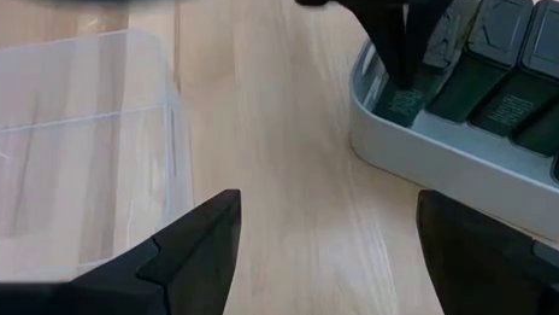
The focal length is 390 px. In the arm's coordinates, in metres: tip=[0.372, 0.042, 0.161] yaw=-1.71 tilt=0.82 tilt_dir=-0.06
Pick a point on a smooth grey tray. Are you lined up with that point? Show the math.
Smooth grey tray: at (471, 165)
Where the gripper would land if it went straight down: (329, 274)
Offset right in the picture ≈ 0.081 m
Offset up in the picture ≈ 0.050 m
Picture right, in the arm's axes = (cos(yaw), sin(yaw)) = (cos(-1.71), sin(-1.71)) = (-0.139, -0.990)
Picture up, in the arm's axes = (-sin(yaw), cos(yaw)) = (0.990, -0.139)
Move = offset right × picture right + offset up × picture up = 0.081 × (-0.139, -0.990) + 0.050 × (0.990, -0.139) = (0.038, -0.087) m
Target = tip + move = (0.372, 0.042) + (0.038, -0.087) = (0.410, -0.045) m
Length of the move = √(0.038² + (-0.087)²) = 0.095 m
Lined up (within 0.02 m)? 0.095 ≥ 0.02, so no
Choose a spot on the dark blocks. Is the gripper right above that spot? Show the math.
Dark blocks: at (531, 69)
Where the gripper would land if it went straight down: (329, 274)
Offset right in the picture ≈ 0.119 m
Offset up in the picture ≈ 0.102 m
Picture right, in the arm's axes = (cos(yaw), sin(yaw)) = (cos(-1.71), sin(-1.71)) = (-0.139, -0.990)
Picture up, in the arm's axes = (-sin(yaw), cos(yaw)) = (0.990, -0.139)
Move = offset right × picture right + offset up × picture up = 0.119 × (-0.139, -0.990) + 0.102 × (0.990, -0.139) = (0.084, -0.132) m
Target = tip + move = (0.372, 0.042) + (0.084, -0.132) = (0.456, -0.090) m
Length of the move = √(0.084² + (-0.132)²) = 0.156 m
Lined up (within 0.02 m)? 0.156 ≥ 0.02, so no
